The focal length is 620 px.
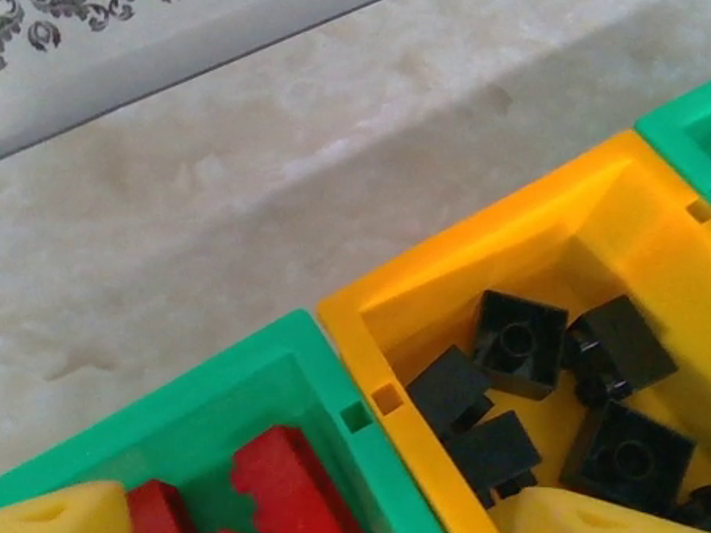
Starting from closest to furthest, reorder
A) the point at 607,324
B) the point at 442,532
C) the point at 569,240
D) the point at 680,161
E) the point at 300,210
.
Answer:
the point at 442,532 → the point at 680,161 → the point at 607,324 → the point at 569,240 → the point at 300,210

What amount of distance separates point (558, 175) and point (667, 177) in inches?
1.32

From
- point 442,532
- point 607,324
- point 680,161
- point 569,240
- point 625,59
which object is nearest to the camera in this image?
point 442,532

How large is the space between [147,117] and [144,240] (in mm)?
67

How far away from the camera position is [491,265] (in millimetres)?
210

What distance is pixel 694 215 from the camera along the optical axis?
0.632ft

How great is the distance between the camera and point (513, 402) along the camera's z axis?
238 mm

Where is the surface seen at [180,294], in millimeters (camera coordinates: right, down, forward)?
(-75, 12, 260)

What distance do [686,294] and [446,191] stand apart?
0.11m

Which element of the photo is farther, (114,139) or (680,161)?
(114,139)

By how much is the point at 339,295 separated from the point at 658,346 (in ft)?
0.39

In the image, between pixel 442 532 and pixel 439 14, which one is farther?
pixel 439 14

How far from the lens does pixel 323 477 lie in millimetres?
202

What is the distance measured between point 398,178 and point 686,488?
0.552 feet

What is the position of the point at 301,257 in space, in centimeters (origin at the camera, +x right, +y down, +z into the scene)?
(-2.3, -0.4, 26.9)

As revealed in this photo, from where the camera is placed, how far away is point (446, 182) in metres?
0.29

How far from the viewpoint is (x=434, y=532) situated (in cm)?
15.2

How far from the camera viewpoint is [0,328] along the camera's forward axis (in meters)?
0.25

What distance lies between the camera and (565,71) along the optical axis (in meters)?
0.32

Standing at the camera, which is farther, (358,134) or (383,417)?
(358,134)

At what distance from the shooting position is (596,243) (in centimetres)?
23.4

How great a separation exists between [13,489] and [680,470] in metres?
0.21

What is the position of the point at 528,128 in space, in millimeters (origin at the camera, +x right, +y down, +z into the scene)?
(82, -65, 302)
